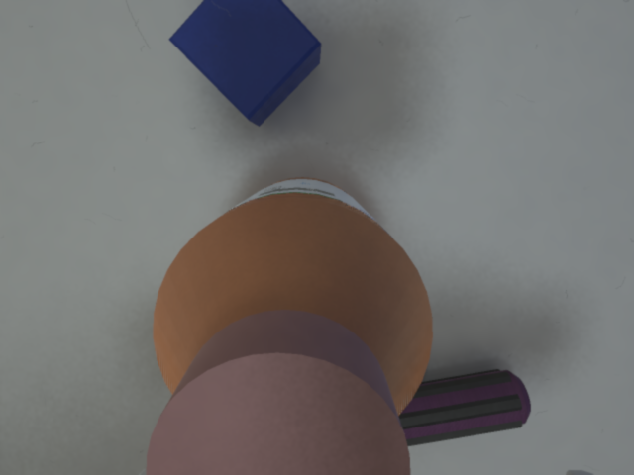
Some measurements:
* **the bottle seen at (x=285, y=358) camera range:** 4.5 centimetres
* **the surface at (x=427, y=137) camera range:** 16.0 centimetres
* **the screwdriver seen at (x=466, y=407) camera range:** 15.8 centimetres
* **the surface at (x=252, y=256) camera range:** 6.9 centimetres
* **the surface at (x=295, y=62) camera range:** 12.7 centimetres
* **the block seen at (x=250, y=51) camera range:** 12.6 centimetres
